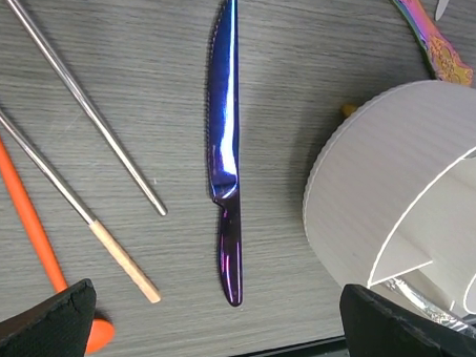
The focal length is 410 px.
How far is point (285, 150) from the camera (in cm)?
26.5
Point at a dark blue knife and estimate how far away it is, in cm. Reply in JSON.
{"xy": [224, 61], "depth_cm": 21.4}
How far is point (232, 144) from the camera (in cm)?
24.3
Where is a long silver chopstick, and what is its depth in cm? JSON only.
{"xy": [102, 234], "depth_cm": 24.6}
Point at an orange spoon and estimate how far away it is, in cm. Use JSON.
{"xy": [102, 329], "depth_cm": 28.2}
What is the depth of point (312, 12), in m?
0.220
